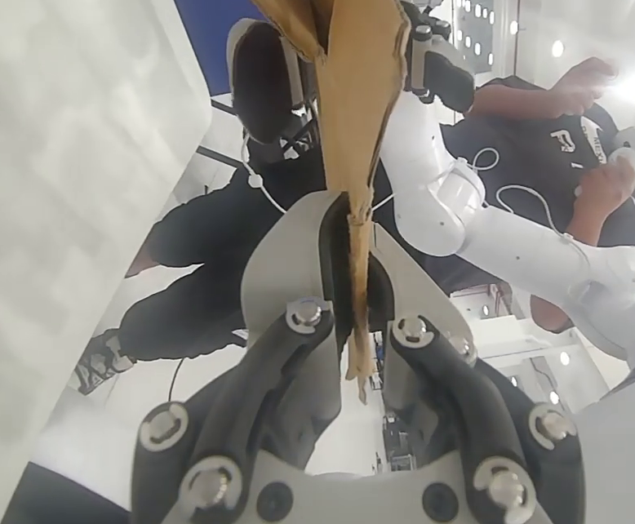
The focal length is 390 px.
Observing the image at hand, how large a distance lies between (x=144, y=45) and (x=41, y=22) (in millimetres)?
135

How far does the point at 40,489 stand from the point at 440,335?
2.339 ft

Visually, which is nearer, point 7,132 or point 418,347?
point 418,347

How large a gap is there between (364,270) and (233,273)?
0.833 meters

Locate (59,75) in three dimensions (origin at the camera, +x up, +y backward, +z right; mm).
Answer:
(128, -271, -177)

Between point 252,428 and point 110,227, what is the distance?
11.03 inches

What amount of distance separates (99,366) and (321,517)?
116.1 cm

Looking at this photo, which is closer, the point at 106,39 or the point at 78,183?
the point at 78,183

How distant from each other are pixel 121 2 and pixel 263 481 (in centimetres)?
42.9

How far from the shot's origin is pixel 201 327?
3.178ft

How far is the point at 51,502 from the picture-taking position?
0.601 m

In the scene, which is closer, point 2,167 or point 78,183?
point 2,167

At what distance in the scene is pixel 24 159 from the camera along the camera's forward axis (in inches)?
9.35

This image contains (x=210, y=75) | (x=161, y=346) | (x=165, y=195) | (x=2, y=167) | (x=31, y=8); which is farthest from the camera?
(x=161, y=346)

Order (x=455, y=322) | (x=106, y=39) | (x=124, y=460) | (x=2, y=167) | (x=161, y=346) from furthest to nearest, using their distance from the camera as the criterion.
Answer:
(x=161, y=346) → (x=124, y=460) → (x=106, y=39) → (x=2, y=167) → (x=455, y=322)

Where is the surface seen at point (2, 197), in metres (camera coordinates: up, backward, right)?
(0.035, -0.222, -0.171)

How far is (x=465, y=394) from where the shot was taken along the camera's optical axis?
0.074 meters

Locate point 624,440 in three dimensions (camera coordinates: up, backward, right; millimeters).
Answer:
(-161, -321, 273)

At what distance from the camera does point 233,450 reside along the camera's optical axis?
0.068 m

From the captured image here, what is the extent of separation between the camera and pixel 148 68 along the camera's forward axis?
1.261ft

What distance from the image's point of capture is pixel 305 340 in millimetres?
86

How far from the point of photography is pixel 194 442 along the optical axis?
0.243ft

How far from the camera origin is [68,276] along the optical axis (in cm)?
26.0
